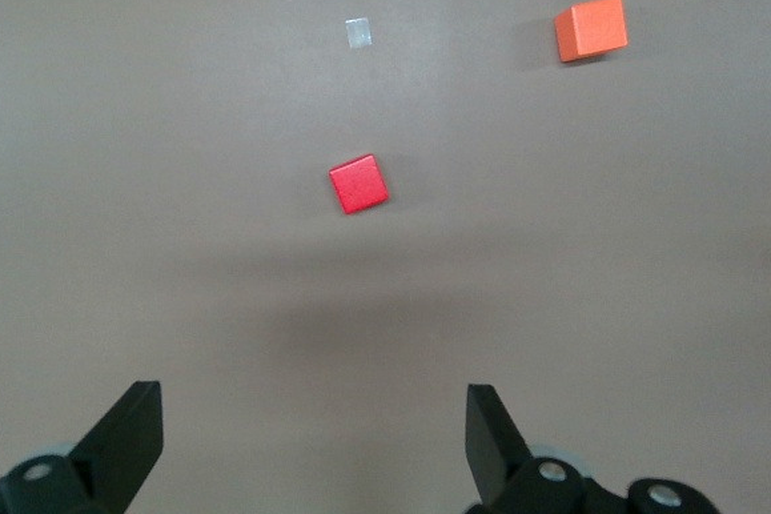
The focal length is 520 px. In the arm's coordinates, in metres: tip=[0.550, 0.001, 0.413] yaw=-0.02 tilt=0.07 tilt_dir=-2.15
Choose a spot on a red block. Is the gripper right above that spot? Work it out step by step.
Red block: at (358, 180)
Spot straight below the gripper: (353, 205)
Offset right in the picture ≈ 0.006 m
Offset up in the picture ≈ 0.026 m
Picture right, in the arm's axes = (cos(yaw), sin(yaw)) = (cos(-0.02), sin(-0.02)) = (1.000, -0.020)
Picture up, in the arm's axes = (-sin(yaw), cos(yaw)) = (0.020, 1.000)
Move = offset right × picture right + offset up × picture up = 0.006 × (1.000, -0.020) + 0.026 × (0.020, 1.000) = (0.007, 0.026) m
Target = tip + move = (0.550, 0.001) + (0.007, 0.026) = (0.557, 0.027) m
Length of the move = √(0.007² + 0.026²) = 0.027 m
Lined up (within 0.02 m)? 0.027 ≥ 0.02, so no
